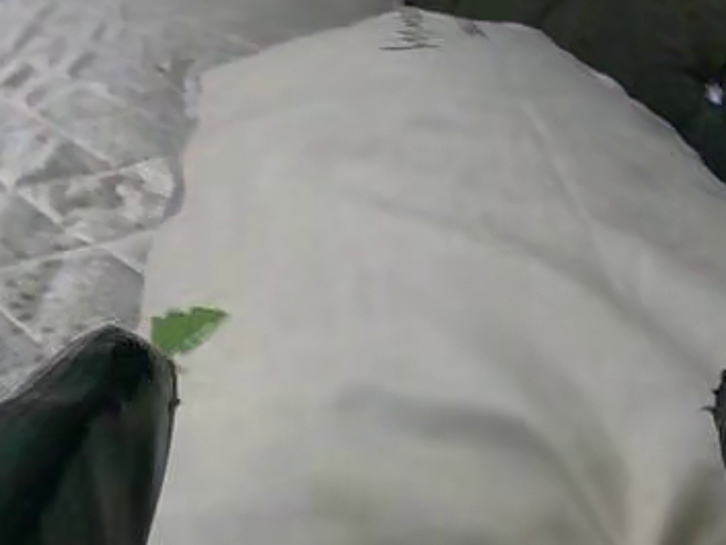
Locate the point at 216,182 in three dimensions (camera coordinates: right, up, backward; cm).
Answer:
(-7.5, 4.6, -43.7)

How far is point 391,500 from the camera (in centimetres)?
25.4

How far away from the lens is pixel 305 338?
0.986ft

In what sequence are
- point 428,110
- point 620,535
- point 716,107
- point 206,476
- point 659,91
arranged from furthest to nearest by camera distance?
point 659,91 > point 716,107 > point 428,110 > point 206,476 > point 620,535

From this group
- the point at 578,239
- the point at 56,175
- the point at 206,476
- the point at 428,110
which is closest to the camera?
the point at 206,476

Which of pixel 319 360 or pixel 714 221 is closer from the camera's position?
pixel 319 360

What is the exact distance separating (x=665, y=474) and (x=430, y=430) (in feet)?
0.237

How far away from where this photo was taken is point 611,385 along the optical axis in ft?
0.872

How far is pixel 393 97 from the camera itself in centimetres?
44.7

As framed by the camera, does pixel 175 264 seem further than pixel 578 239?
Yes

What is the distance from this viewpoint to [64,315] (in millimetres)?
525

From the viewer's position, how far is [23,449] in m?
0.069

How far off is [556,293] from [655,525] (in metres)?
0.089

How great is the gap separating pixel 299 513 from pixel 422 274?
10.0 centimetres

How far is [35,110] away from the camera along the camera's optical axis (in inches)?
31.37

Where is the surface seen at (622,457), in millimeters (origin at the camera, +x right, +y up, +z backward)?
(79, -57, -251)

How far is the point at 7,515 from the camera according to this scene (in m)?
0.062

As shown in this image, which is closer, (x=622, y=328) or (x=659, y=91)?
(x=622, y=328)

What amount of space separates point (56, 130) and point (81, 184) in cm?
11.1

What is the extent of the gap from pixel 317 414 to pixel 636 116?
29.2 cm

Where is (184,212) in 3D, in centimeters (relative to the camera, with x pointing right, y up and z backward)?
(-9.5, 3.1, -45.2)

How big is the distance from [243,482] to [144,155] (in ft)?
1.767

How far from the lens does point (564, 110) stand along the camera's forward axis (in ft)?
1.414
